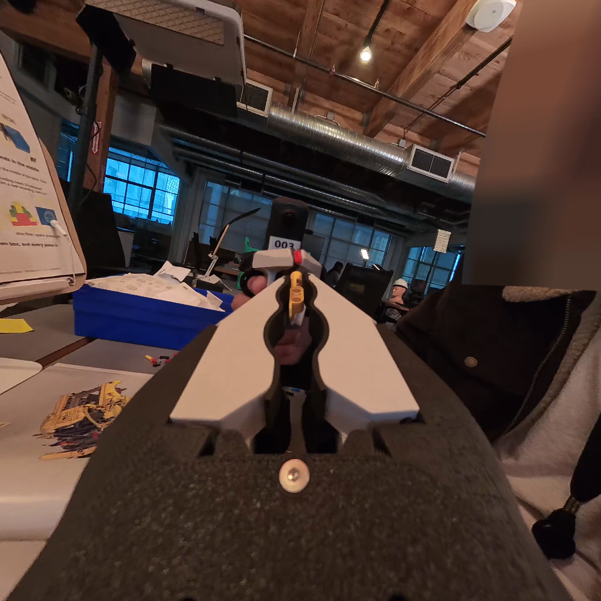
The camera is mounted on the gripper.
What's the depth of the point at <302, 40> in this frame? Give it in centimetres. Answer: Close to 254.7 centimetres.
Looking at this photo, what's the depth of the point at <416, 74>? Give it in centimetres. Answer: It's roughly 267.1 centimetres from the lens.
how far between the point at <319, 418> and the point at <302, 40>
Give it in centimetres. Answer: Around 363.0 centimetres, point to point.
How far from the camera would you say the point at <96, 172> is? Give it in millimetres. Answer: 3614 millimetres, roughly.
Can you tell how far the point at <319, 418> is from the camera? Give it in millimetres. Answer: The point at <319, 418> sits about 80 millimetres away.
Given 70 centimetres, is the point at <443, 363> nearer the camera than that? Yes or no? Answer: Yes.
